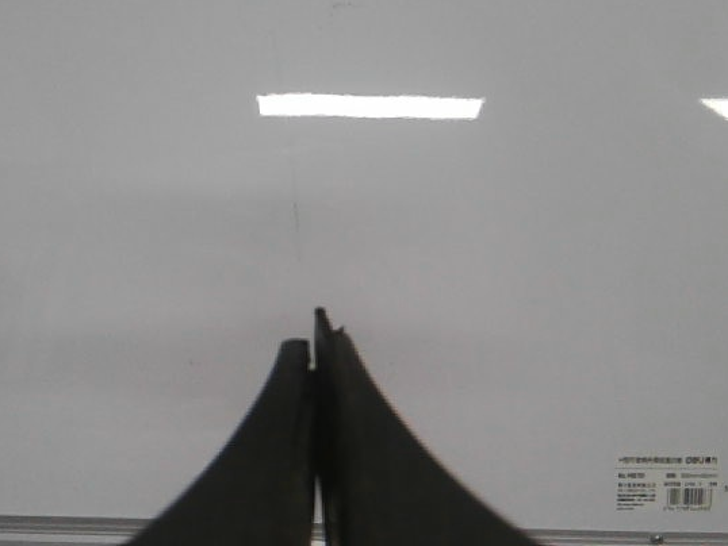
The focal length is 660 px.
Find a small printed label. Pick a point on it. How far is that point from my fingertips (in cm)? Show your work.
Where the fingertips would meet: at (324, 388), depth ≈ 11.7 cm
Small printed label: at (666, 483), depth ≈ 32.6 cm
Forward = object depth - fingertip depth = 32.6 - 11.7 = 20.9 cm
Right of the fingertips ≈ 17.1 cm
Down from the fingertips ≈ 10.3 cm
Total distance = sqrt(forward^2 + right^2 + down^2) = sqrt(20.9^2 + 17.1^2 + 10.3^2) = 28.9 cm
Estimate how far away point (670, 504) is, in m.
0.327
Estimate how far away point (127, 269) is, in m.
0.318
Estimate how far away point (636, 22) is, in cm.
30.4
